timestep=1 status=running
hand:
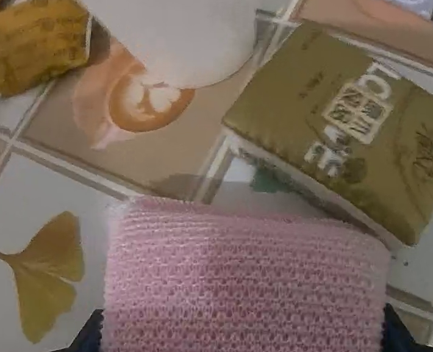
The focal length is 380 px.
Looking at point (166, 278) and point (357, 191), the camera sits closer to point (166, 278).
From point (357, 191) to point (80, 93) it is 5.8 inches.
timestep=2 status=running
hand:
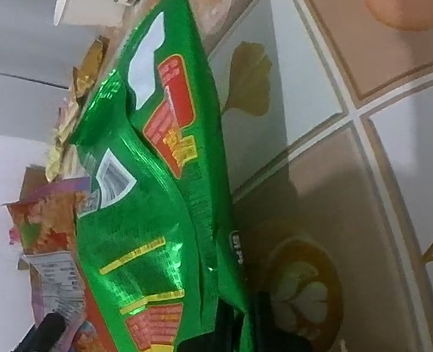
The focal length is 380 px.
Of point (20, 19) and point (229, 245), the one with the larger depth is point (20, 19).
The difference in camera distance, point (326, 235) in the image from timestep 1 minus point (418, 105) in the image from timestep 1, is -0.8 inches.
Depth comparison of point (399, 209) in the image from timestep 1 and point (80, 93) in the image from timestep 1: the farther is point (80, 93) in the image from timestep 1.
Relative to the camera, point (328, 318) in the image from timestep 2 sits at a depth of 4.8 inches.
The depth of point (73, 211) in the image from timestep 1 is 6.4 inches.
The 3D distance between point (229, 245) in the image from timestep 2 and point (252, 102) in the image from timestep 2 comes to 3.3 inches.
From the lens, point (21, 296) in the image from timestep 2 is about 58.1 inches away.
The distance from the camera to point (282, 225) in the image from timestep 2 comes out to 5.9 inches.
